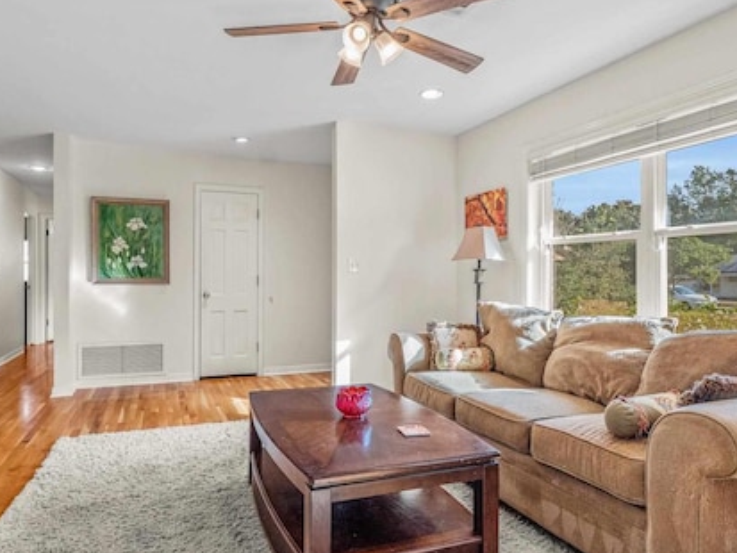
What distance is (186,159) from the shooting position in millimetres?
5545

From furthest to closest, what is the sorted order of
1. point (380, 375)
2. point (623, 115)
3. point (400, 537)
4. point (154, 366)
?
point (154, 366), point (380, 375), point (623, 115), point (400, 537)

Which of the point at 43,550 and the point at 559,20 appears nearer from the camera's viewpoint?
the point at 43,550

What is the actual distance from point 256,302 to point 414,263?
210 centimetres

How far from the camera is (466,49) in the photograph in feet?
9.62

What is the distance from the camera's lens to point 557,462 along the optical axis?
6.73 feet

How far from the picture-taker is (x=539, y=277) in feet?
12.9

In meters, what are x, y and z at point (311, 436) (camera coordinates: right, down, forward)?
(-0.22, 0.60, 2.02)

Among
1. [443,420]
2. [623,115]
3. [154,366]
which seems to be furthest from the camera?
[154,366]

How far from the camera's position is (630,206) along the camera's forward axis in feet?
10.6

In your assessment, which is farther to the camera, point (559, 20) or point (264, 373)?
point (264, 373)

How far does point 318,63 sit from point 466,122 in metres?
1.63

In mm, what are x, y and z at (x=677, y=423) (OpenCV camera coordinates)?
(934, 446, 1607)

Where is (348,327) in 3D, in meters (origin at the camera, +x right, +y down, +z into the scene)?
(-0.16, 0.41, 4.33)

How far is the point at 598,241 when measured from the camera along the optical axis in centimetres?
347

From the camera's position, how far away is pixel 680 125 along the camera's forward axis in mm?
2810

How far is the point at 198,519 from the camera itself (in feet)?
7.78

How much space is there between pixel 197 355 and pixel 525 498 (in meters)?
4.12

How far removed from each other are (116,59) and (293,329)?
3.49 metres

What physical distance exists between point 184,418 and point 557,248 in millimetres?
3069

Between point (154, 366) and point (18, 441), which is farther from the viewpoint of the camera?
point (154, 366)

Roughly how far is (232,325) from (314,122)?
247 centimetres

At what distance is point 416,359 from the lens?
350 centimetres
